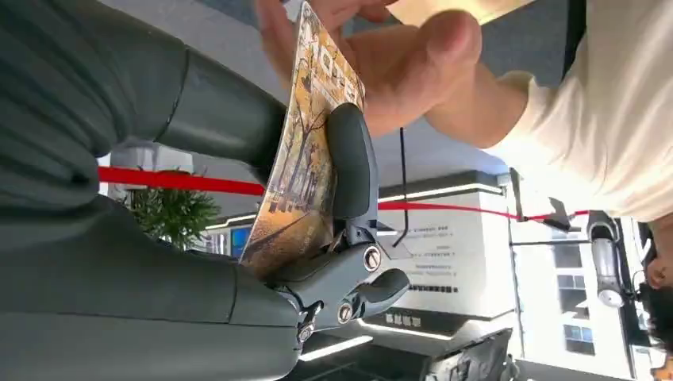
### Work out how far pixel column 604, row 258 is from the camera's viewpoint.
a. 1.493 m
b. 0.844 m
a

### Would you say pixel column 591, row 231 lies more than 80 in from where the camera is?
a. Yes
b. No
b

